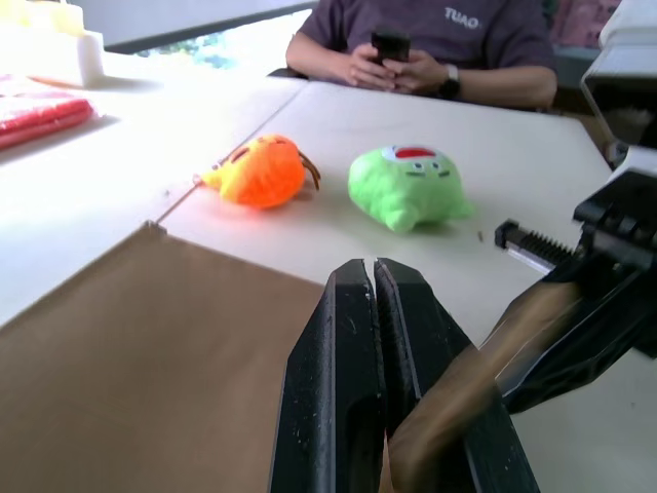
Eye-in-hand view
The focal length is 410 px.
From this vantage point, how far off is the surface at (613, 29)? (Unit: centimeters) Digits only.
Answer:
12.7
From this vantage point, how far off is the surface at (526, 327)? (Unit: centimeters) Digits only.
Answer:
13.5
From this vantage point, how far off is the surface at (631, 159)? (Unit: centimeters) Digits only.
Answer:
14.5
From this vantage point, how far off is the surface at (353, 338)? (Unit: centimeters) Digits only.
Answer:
6.5
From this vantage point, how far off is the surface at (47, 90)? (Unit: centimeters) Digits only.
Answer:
46.0
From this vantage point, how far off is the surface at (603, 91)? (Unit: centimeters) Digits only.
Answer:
13.3
